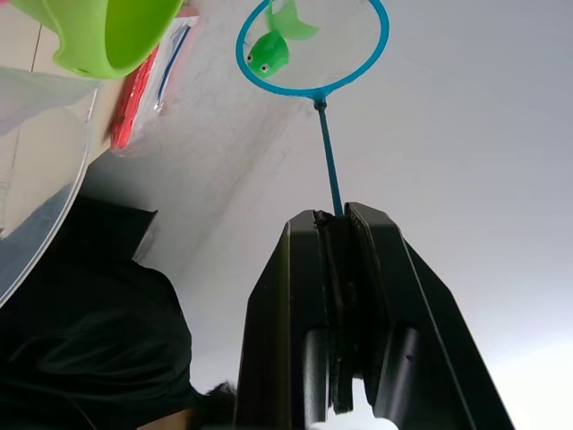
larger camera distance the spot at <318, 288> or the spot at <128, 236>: the spot at <128, 236>
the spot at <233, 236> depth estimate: 89.5 cm
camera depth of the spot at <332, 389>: 6.7 cm
